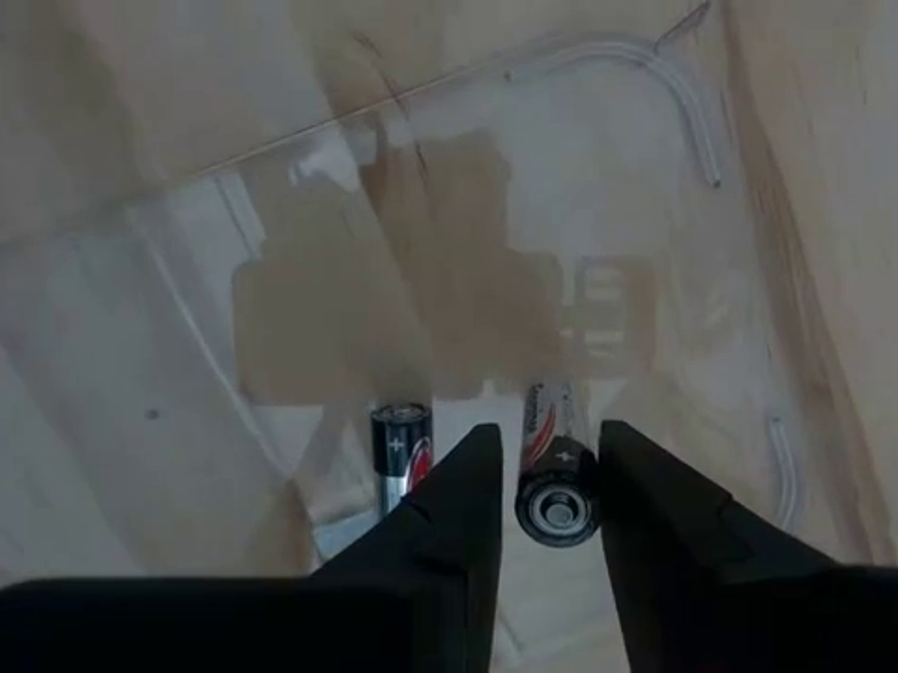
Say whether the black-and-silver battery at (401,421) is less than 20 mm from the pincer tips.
no

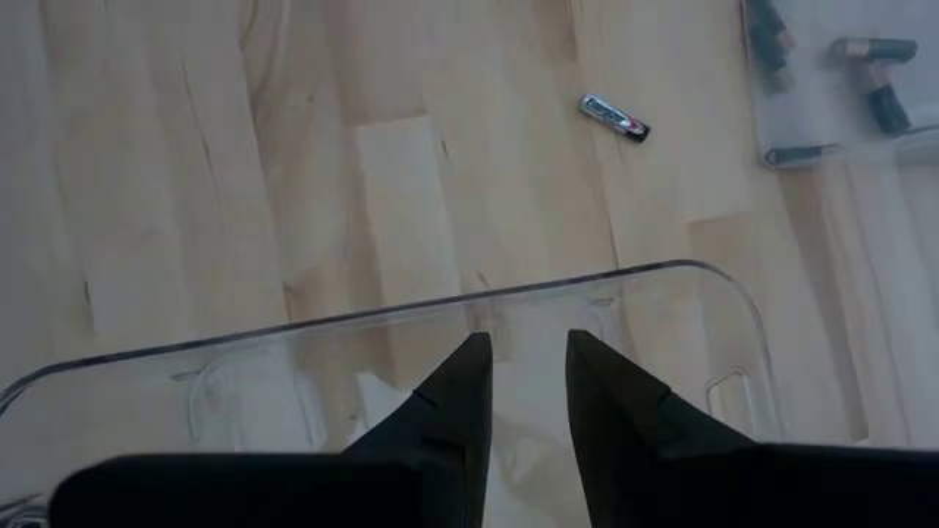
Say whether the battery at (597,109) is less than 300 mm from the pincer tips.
yes

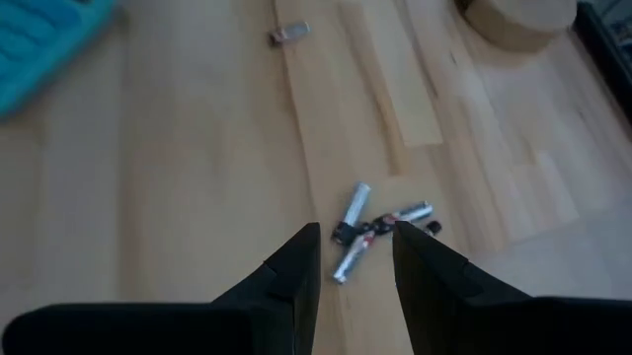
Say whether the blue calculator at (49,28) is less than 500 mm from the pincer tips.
yes

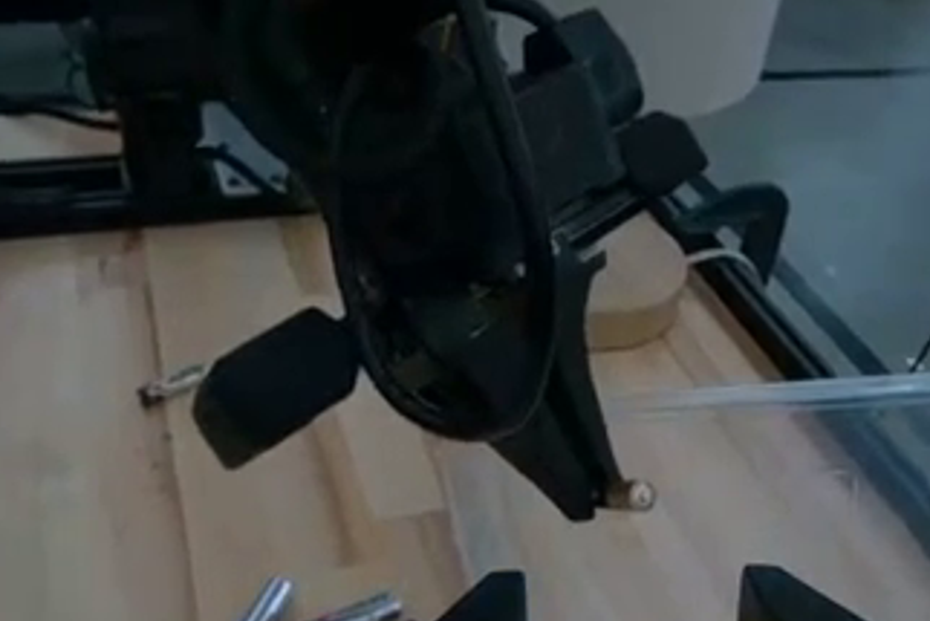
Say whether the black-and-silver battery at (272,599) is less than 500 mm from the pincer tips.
yes

